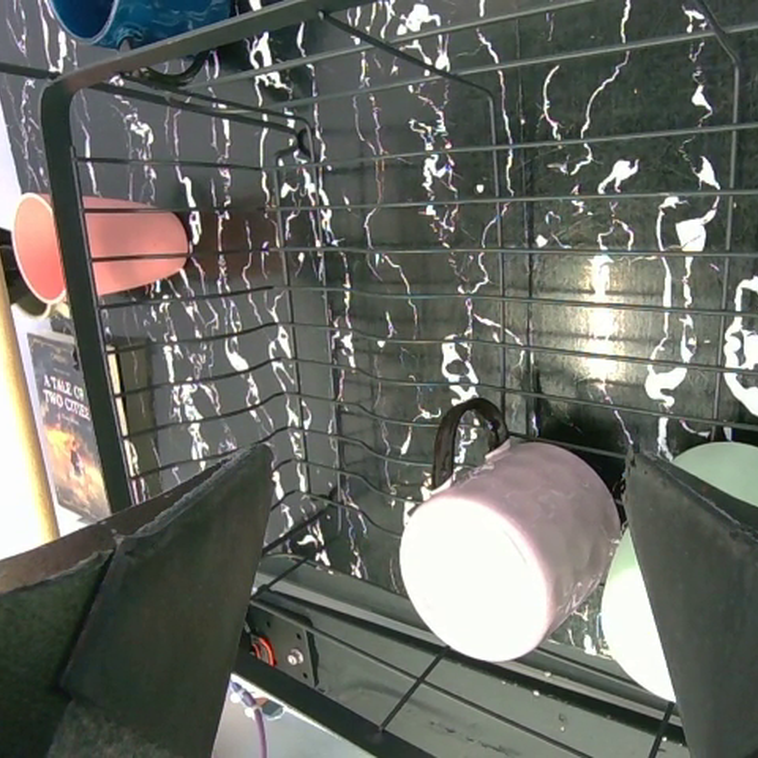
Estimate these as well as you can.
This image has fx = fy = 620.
Input: Trimming the image from the top edge downward, which of the blue cup near (x=100, y=22) or the pink cup near (x=152, y=243) stays visible longer?
A) the blue cup B) the pink cup
Output: B
Input: Does the left side of the frame lie nearer to the blue cup near (x=100, y=22) than the right side does?
A) yes B) no
Output: A
